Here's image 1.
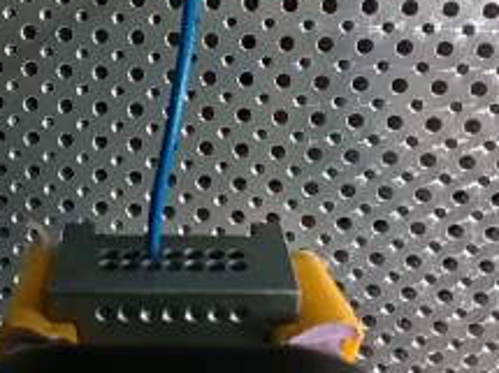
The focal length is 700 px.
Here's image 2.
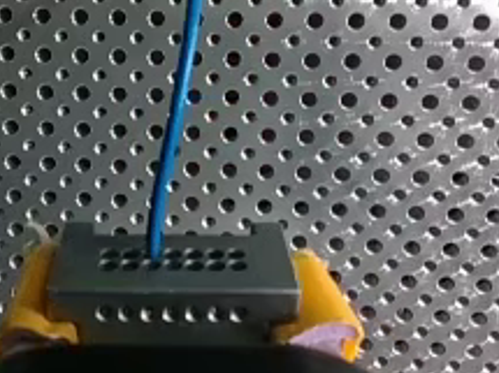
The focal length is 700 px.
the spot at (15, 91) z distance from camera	36.9 centimetres
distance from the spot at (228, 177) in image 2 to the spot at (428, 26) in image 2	12.6 centimetres
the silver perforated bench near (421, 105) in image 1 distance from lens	38.8 centimetres
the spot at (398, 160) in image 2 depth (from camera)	38.2 centimetres
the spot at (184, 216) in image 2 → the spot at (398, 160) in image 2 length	11.8 centimetres
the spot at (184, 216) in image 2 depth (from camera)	38.7 centimetres
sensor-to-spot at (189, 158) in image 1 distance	39.3 centimetres
